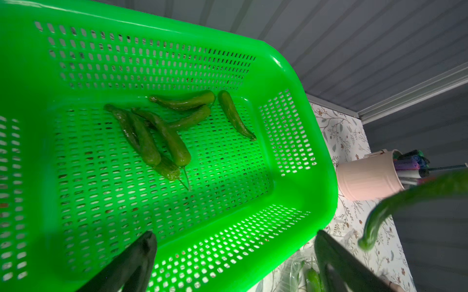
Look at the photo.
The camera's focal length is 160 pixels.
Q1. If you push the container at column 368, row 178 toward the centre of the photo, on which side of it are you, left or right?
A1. Right.

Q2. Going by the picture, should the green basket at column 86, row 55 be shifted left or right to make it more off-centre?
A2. Left.

